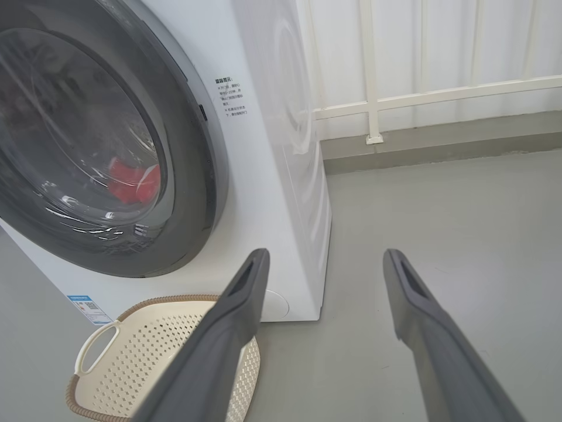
viewer distance to the spot at (508, 38) = 41 in.
viewer distance to the spot at (359, 218) = 38 in.
viewer distance to the spot at (503, 372) = 17 in.
